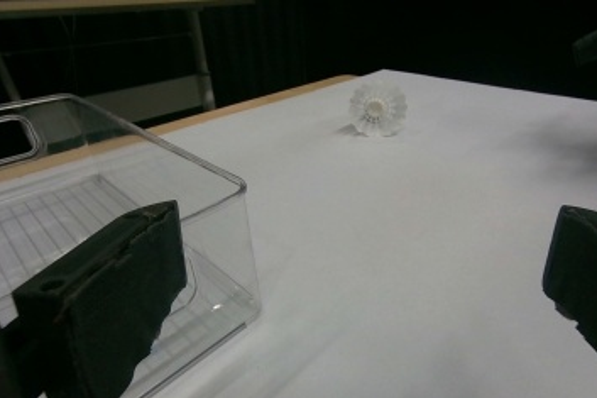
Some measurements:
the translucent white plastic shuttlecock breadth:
6 cm
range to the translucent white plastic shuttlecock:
42 cm
